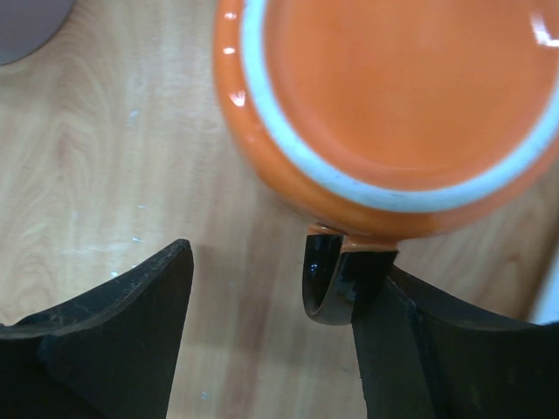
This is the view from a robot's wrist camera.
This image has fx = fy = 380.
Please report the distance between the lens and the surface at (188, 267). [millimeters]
146mm.
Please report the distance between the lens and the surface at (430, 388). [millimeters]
70mm.
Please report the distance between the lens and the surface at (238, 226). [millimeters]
162mm.
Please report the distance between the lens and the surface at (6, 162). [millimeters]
155mm.
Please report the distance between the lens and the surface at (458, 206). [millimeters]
76mm.
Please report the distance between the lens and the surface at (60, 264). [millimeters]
160mm.
